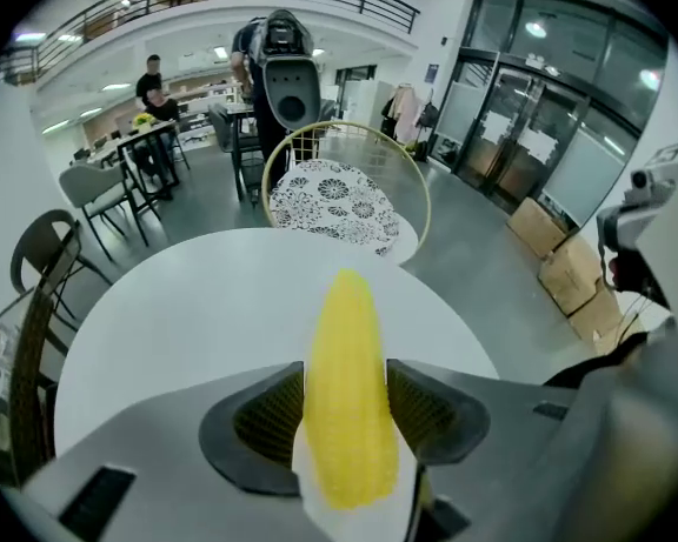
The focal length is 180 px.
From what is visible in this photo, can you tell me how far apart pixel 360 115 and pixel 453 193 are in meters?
3.376

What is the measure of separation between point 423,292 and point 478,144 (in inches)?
169.85

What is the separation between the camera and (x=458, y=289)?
48.45 inches

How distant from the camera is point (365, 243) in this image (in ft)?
1.689

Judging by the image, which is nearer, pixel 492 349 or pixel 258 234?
pixel 258 234

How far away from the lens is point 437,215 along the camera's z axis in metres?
1.879

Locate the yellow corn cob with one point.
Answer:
[346,388]

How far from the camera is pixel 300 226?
19.55 inches

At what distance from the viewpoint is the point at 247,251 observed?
0.215 metres

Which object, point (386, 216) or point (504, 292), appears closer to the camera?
point (386, 216)

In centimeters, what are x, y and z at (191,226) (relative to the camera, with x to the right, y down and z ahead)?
(-124.2, -38.3, 123.1)

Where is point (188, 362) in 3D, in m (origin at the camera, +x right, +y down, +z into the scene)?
(-0.141, 0.085, 0.126)

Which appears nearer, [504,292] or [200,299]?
[200,299]

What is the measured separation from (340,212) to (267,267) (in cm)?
42.4

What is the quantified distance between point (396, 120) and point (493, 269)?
12.651 ft

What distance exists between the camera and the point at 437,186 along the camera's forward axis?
8.280 ft

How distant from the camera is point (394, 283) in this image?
208 millimetres

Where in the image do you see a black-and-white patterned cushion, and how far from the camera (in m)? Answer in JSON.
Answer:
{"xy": [333, 199], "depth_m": 0.578}

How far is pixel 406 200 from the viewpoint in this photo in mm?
2003
